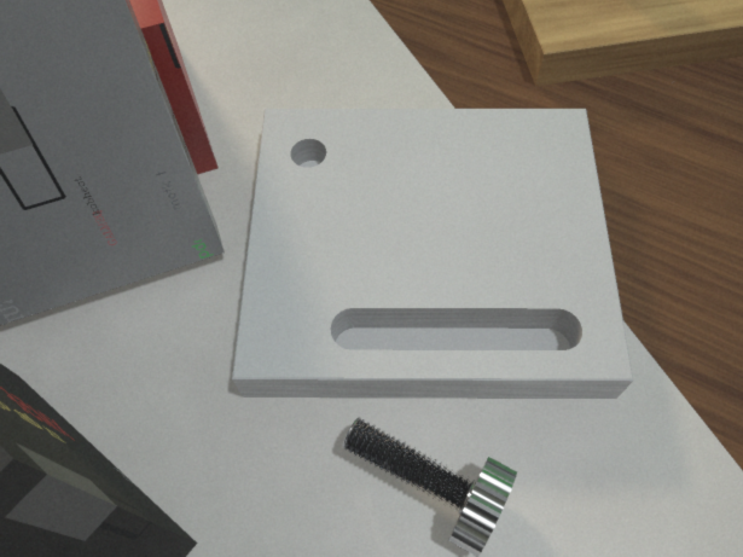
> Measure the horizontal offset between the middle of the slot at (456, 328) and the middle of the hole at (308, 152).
Approx. 9.5 cm.
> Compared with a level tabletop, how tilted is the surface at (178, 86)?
Approx. 90 degrees.
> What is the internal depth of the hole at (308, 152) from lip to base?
Approx. 1.5 cm.
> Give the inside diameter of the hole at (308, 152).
Approx. 1.5 cm.
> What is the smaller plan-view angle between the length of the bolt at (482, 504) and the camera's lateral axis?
Approx. 29 degrees.
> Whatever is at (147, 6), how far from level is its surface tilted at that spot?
Approx. 0 degrees.
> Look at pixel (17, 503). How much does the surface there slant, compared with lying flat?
Approx. 90 degrees.
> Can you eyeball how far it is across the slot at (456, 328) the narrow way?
Approx. 1.6 cm.
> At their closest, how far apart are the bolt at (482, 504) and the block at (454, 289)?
Approx. 1.1 cm.
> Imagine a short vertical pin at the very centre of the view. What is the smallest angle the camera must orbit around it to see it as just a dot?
Approx. 27 degrees.
